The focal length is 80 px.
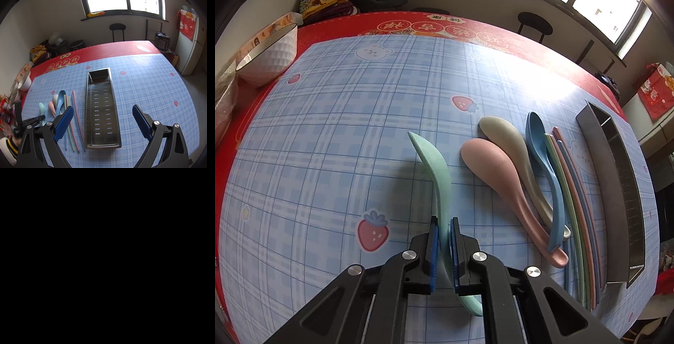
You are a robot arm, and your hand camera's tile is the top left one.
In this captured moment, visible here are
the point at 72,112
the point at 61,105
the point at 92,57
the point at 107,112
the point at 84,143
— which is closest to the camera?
the point at 72,112

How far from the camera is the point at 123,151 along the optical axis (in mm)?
166

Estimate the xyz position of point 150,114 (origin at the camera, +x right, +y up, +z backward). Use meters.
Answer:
(0.159, -0.095, -0.215)

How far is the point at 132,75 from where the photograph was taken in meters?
0.324

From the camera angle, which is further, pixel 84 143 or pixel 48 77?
pixel 48 77

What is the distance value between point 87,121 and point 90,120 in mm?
29

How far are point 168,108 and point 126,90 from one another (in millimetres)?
183

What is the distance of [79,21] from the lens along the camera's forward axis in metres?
0.862

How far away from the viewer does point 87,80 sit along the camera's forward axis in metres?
0.298

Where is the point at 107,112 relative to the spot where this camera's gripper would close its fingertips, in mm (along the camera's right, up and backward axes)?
(16, -51, -122)

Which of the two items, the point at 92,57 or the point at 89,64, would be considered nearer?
the point at 89,64

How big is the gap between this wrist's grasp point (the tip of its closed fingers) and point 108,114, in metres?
0.133

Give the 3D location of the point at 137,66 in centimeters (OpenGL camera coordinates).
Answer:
(17.4, 9.6, -35.3)

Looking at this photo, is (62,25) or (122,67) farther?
(62,25)

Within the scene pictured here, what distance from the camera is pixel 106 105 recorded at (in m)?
0.268

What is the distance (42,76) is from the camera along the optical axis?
0.462 meters

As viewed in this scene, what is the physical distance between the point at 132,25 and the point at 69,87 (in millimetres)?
1290

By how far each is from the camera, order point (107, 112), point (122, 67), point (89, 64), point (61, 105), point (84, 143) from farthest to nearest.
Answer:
1. point (89, 64)
2. point (122, 67)
3. point (61, 105)
4. point (107, 112)
5. point (84, 143)

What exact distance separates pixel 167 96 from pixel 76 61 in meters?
0.525

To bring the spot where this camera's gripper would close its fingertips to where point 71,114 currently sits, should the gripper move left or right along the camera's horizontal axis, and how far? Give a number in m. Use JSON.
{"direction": "left", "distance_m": 0.047}

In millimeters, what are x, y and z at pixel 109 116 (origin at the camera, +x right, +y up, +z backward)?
(24, -98, -242)

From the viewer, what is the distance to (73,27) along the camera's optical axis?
0.925m

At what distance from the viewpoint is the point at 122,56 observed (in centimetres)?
41.8

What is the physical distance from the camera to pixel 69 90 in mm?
337

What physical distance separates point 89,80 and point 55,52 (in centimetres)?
104.3

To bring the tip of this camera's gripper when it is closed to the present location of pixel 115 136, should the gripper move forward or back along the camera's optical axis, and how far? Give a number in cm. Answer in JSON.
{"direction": "forward", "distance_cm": 7.2}

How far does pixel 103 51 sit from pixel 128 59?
173 mm
